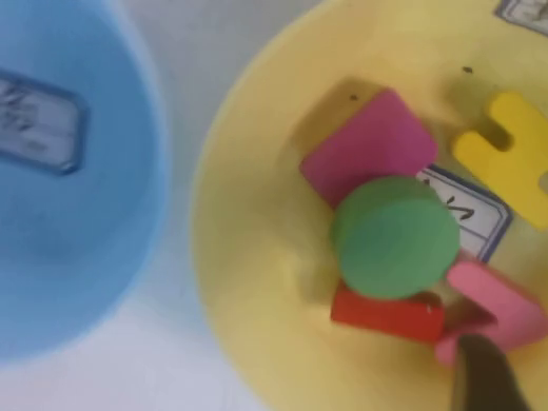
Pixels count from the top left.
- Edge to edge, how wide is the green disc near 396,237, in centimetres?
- About 3.1 cm
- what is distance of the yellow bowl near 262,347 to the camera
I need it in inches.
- About 6.6 in
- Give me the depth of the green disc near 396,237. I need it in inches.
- About 6.4 in
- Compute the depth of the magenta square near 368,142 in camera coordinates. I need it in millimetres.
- About 167 mm
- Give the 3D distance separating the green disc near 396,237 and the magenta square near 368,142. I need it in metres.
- About 0.027 m
